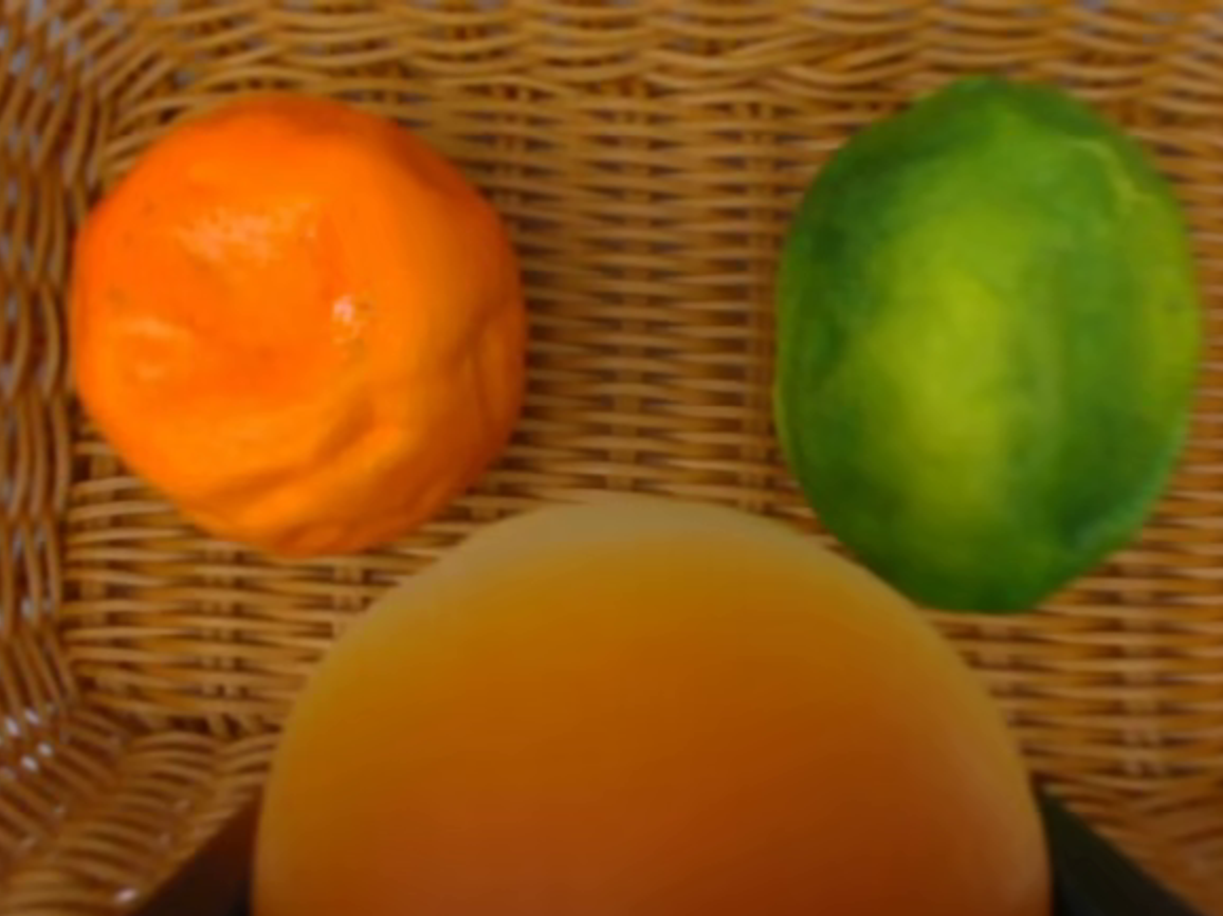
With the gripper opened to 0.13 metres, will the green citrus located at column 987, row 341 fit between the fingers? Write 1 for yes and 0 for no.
1

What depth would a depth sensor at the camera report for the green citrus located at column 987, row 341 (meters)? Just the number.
0.186

